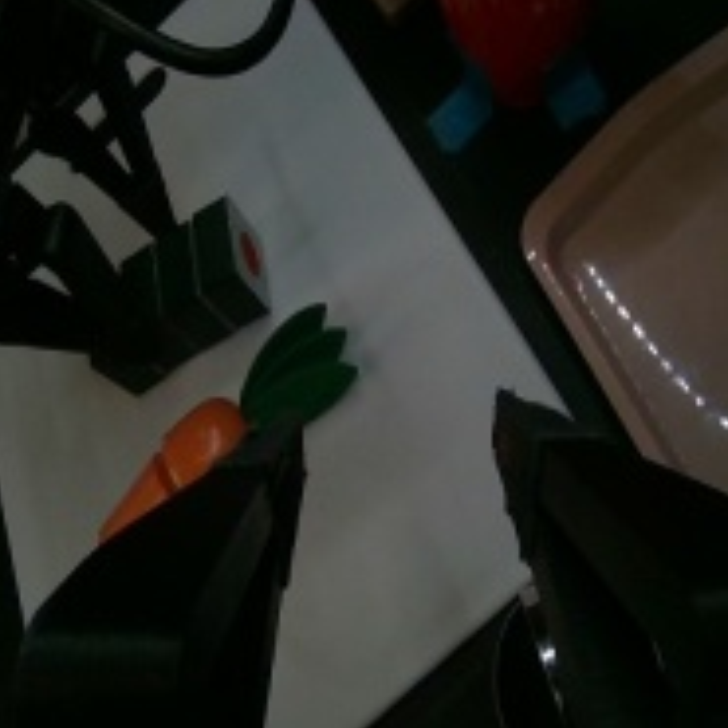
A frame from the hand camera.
In three-dimensional space, how far apart are the spot at (399,312) and the spot at (663,123), in m? No need to be exact.
Answer: ~0.13 meters
What's the length of the vector from the spot at (470,541) to the spot at (489,529), in m? No need to be exact.
Answer: roughly 0.01 meters
What is the depth value of the spot at (407,163), in m? No need to be exact.
Answer: It's roughly 0.32 meters from the lens.
Is the spot at (663,123) at less than 0.36 meters from the camera?
Answer: Yes.
